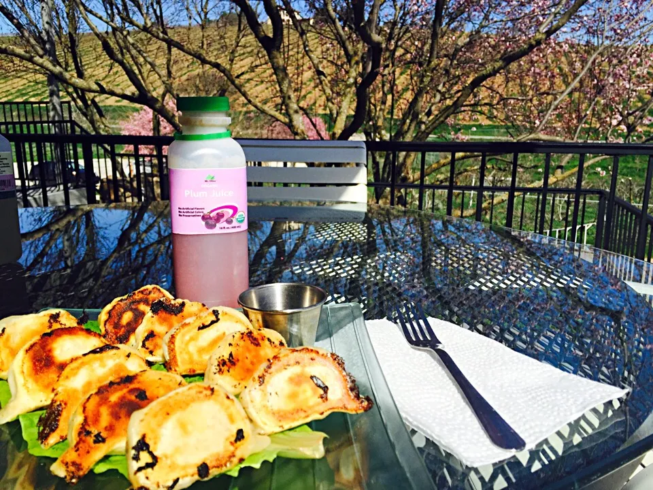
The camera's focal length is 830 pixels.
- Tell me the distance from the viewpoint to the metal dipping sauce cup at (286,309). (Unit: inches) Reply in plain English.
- The metal dipping sauce cup at (286,309) sits 24.7 in from the camera.
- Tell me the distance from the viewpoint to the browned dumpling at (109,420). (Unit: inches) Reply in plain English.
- The browned dumpling at (109,420) sits 19.0 in from the camera.
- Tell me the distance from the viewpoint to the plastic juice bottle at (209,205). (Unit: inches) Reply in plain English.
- The plastic juice bottle at (209,205) sits 26.9 in from the camera.
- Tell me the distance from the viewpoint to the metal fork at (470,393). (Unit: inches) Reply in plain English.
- The metal fork at (470,393) sits 21.7 in from the camera.
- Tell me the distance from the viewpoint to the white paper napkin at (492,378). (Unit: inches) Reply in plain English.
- The white paper napkin at (492,378) sits 23.1 in from the camera.
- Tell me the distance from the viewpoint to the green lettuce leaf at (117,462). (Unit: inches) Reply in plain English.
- The green lettuce leaf at (117,462) sits 18.5 in from the camera.
